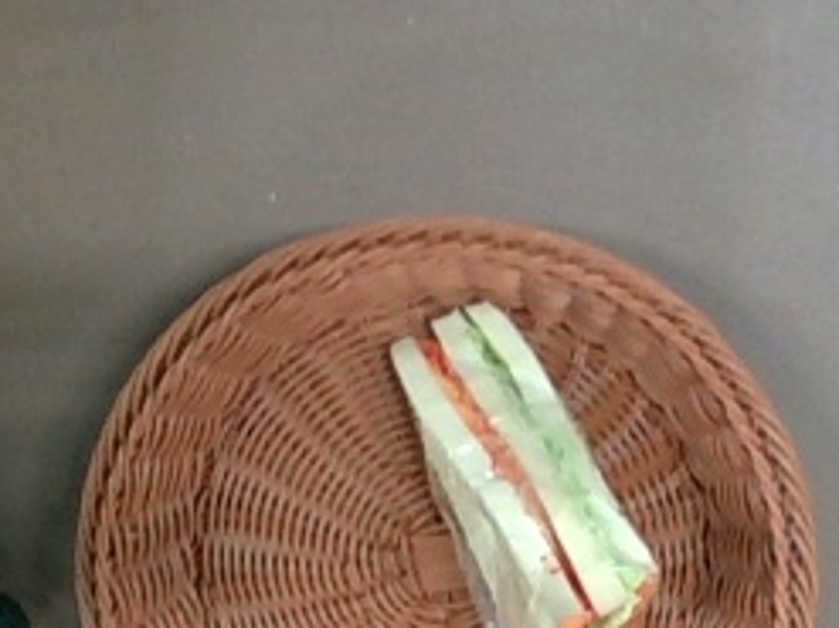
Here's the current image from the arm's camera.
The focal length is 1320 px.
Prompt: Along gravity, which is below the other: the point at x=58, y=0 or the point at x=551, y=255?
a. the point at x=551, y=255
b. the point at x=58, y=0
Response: b

